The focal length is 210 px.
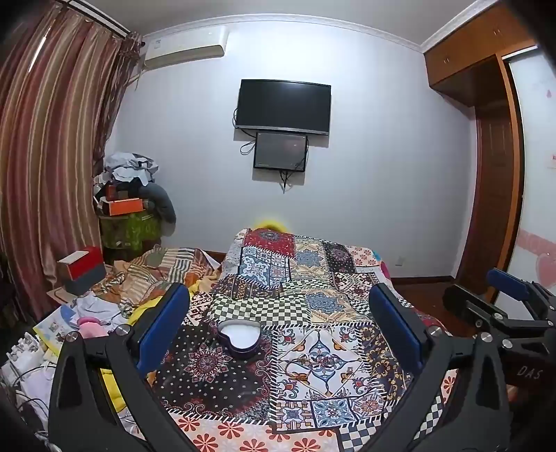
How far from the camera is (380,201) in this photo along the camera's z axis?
66.51 inches

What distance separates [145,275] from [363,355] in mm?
948

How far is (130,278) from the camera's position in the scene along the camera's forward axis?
2.575ft

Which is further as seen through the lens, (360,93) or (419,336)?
(360,93)

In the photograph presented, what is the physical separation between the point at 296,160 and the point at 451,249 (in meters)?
1.947

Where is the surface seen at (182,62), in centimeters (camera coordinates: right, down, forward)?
(-92.4, -154.9, 144.5)

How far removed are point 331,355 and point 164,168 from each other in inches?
73.77

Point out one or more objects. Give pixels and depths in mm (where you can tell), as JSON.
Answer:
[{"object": "patchwork bedspread", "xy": [313, 313], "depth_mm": 519}, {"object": "curtain", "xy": [52, 156]}, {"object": "wardrobe", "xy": [487, 122]}, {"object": "wall", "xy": [382, 156], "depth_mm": 1603}, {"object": "heart-shaped box", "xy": [239, 339], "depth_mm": 396}, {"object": "orange box", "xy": [125, 206], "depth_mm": 1267}]

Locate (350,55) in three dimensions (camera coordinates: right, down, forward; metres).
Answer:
(0.646, -1.520, 1.398)

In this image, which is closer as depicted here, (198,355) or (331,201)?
(198,355)

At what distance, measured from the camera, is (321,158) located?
1626mm

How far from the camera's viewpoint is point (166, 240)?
182.2 cm

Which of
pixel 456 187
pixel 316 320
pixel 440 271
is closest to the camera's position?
pixel 316 320

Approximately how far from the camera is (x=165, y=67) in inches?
57.07

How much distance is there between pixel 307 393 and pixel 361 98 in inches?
76.27

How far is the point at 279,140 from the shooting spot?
1536 millimetres

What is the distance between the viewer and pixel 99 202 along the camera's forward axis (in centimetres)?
125.0

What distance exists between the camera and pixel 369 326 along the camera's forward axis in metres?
0.455
